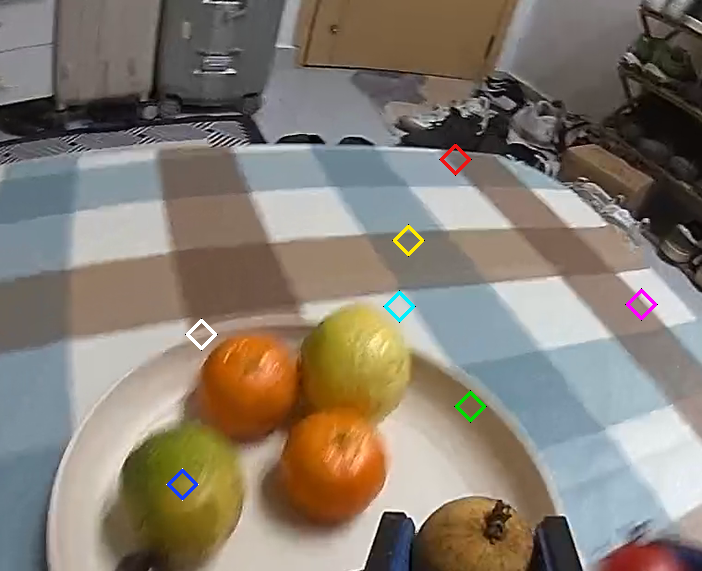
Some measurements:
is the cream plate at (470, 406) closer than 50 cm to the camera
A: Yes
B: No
A
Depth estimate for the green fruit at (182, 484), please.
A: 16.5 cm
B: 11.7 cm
A
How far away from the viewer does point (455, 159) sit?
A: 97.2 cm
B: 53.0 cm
B
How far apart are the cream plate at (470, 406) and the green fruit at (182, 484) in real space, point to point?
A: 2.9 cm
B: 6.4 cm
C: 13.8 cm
C
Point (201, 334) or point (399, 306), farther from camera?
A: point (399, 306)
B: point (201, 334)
A
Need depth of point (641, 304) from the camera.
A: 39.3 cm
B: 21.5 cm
A
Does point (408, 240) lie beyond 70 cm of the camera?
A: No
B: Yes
A
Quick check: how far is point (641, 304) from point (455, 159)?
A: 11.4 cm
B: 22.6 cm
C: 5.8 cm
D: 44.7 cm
B
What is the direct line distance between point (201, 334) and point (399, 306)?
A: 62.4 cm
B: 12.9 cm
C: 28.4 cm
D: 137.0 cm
B
